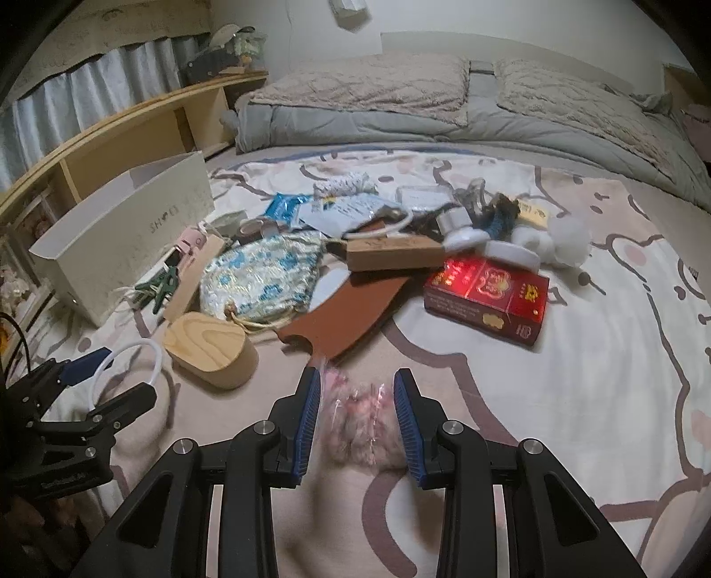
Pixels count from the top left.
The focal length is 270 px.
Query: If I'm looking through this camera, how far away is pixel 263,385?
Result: 16.5 centimetres
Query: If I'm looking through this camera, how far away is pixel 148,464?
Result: 12.3 centimetres
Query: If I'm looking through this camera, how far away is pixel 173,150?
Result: 82.5 centimetres
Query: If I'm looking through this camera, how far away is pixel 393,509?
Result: 10.4 centimetres
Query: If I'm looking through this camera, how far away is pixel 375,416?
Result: 12.8 centimetres
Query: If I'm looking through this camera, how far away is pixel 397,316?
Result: 19.6 centimetres
